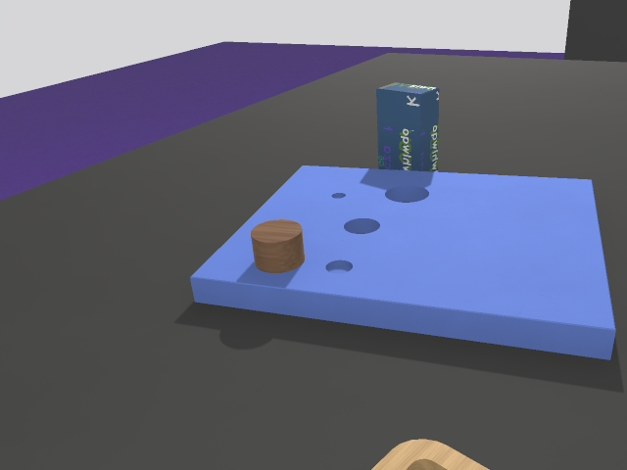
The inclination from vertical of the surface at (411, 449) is 90 degrees.
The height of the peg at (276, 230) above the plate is 18 millimeters.
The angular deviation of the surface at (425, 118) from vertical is 0 degrees.
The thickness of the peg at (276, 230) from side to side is 27 millimeters.
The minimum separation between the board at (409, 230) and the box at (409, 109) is 11 millimeters.
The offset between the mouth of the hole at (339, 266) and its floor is 3 millimeters.
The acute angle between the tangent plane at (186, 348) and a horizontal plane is 0 degrees.
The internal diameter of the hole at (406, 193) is 29 millimeters.
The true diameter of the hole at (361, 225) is 22 millimeters.
